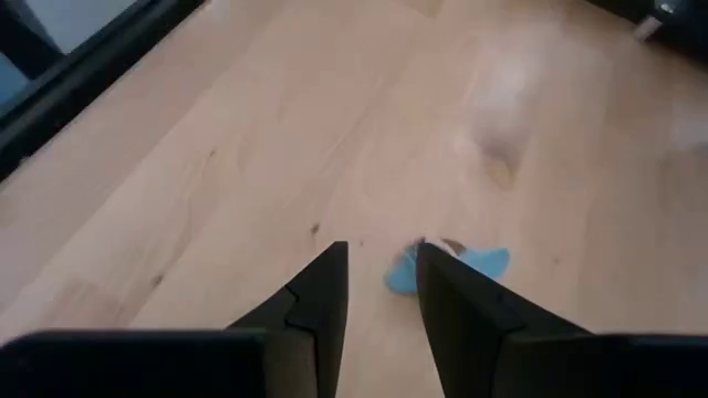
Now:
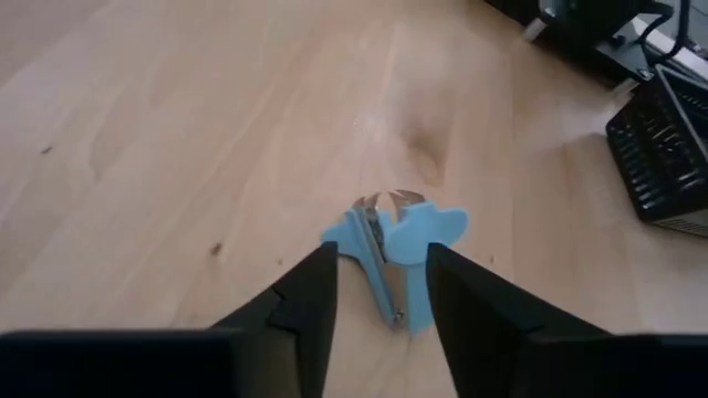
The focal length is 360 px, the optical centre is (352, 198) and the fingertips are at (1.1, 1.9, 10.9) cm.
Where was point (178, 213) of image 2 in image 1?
[290, 201]
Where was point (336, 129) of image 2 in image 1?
[417, 135]
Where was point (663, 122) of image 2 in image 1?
out of view
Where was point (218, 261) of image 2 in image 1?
[315, 239]
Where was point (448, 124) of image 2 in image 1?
[527, 131]
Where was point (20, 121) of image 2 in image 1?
[199, 133]
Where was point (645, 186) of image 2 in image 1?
out of view
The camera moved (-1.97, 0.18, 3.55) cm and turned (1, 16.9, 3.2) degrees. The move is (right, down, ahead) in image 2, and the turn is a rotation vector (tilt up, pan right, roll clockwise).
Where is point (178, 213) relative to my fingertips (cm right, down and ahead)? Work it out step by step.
Match in image 1: (290, 201)
Lens distortion: small
Without the rotation = (290, 201) rotated by (-1, -16.9, -3.2) degrees = (172, 215)
Parallax in x = 172 − 178 = -6 px, too small to triangulate
Depth by eye ≈ 13.5 cm
Right of the camera = (x − centre x) × depth ÷ focal length = (178 − 352) × 13.5 ÷ 360 = -6.5 cm
Down from the camera = (y − centre y) × depth ÷ focal length = (213 − 198) × 13.5 ÷ 360 = 0.6 cm
Offset = (right, down, depth) − fingertips = (-6.5, 0.6, 13.5) − (1.1, 1.9, 10.9) = (-7.6, -1.3, 2.6) cm
Would the fingertips close on that exact spot? no
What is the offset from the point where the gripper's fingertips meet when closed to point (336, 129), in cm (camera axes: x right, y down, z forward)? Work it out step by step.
Match in image 1: (417, 135)
Lens distortion: small
Without the rotation = (417, 135) rotated by (-1, -16.9, -3.2) degrees = (307, 141)
Parallax in x = 307 − 336 = -29 px
Pixels from centre = 307 − 352 = -45 px
Depth = (focal length × move right − pixels from centre × move ahead) ÷ parallax = (360 × (-1.97) − (-45) × 3.55) ÷ (-29) = (-709.2 − (-159.75)) ÷ (-29) = -549.45 ÷ (-29) = 18.9 cm
Right of the camera = (x − centre x) × depth ÷ focal length = (336 − 352) × 18.9 ÷ 360 = -0.8 cm
Down from the camera = (y − centre y) × depth ÷ focal length = (129 − 198) × 18.9 ÷ 360 = -3.6 cm
Offset = (right, down, depth) − fingertips = (-0.8, -3.6, 18.9) − (1.1, 1.9, 10.9) = (-1.9, -5.5, 8.0) cm
Would the fingertips close on that exact spot? no
